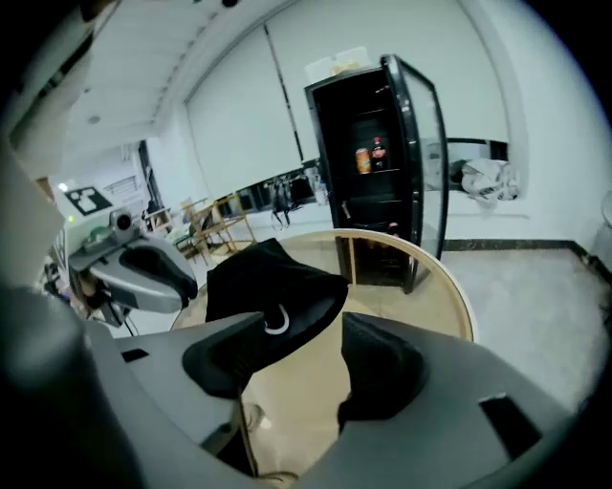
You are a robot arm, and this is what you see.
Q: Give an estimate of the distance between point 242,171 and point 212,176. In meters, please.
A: 0.682 m
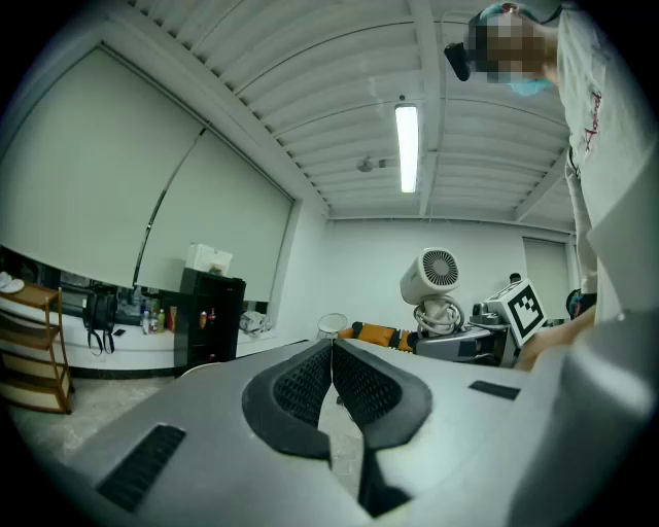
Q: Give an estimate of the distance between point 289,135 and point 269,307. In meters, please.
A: 2.487 m
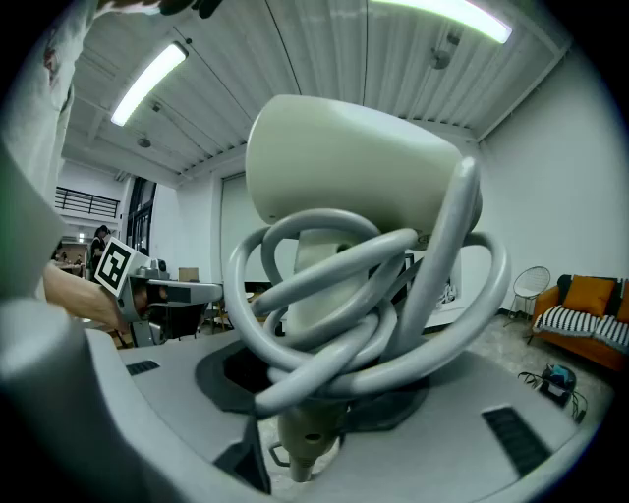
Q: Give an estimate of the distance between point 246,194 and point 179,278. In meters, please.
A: 1.976 m
